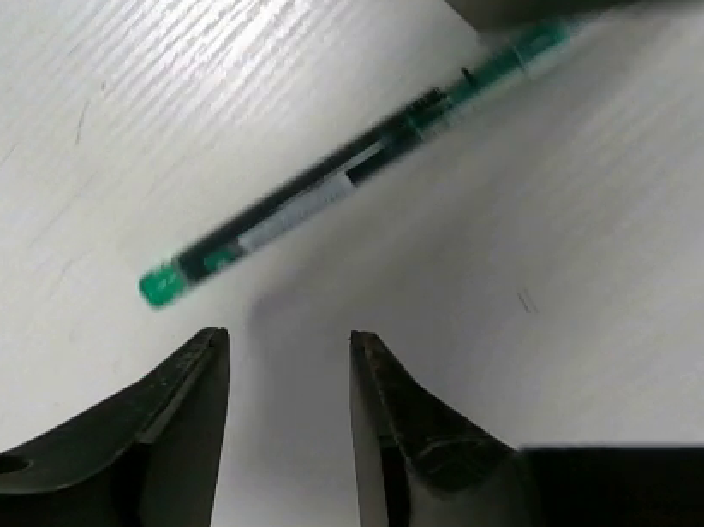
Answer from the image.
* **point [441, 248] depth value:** 16.6 centimeters
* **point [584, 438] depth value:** 18.1 centimeters
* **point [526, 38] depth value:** 14.9 centimeters
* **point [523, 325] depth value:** 17.1 centimeters
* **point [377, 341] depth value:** 14.7 centimeters
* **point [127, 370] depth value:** 17.8 centimeters
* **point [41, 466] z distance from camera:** 7.3 centimeters
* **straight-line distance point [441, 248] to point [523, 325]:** 2.9 centimeters
